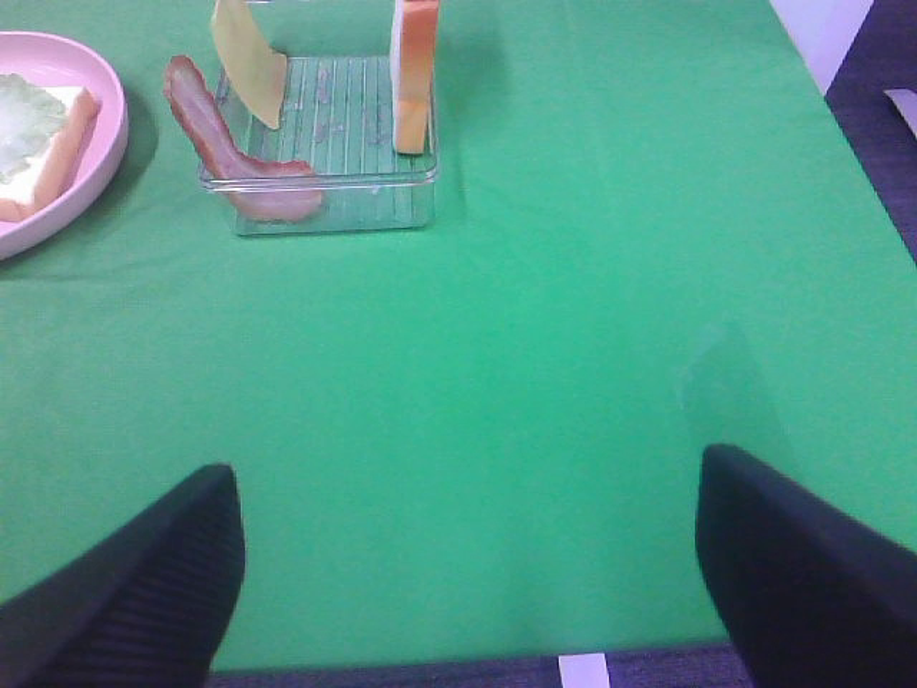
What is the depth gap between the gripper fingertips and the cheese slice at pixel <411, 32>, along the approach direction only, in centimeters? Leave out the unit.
32.1

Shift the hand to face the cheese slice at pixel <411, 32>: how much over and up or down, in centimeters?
1.9 left and 7.8 up

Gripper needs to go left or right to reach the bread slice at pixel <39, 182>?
left

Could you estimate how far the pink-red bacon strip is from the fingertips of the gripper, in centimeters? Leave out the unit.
33.8

